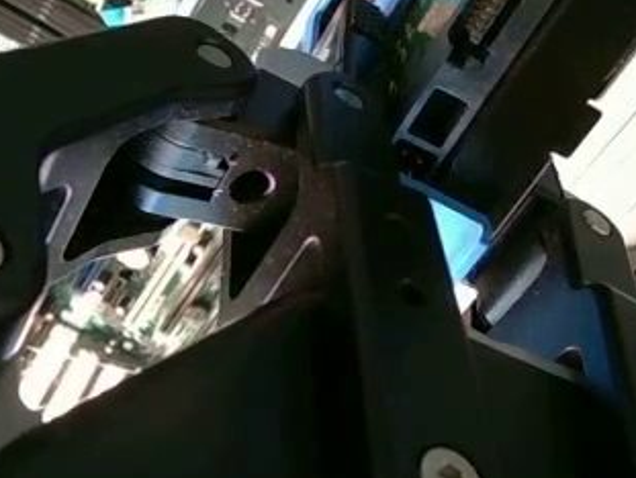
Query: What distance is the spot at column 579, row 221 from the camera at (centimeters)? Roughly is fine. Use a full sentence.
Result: The spot at column 579, row 221 lies at roughly 12 centimeters from the camera.
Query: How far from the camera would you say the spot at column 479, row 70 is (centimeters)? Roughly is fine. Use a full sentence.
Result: In camera coordinates, the spot at column 479, row 70 has a depth of 11 centimeters.
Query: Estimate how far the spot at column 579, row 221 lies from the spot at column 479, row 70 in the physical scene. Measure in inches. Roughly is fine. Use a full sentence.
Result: The estimated distance from the spot at column 579, row 221 to the spot at column 479, row 70 is 1 inch.
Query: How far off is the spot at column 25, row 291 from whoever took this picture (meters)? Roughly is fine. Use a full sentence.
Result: Relative to the camera, the spot at column 25, row 291 sits at a depth of 0.07 meters.
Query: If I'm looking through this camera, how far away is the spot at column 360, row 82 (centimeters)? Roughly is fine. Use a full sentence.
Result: The camera sees the spot at column 360, row 82 at a depth of 12 centimeters.
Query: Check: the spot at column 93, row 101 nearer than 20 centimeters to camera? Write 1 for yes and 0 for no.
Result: 1
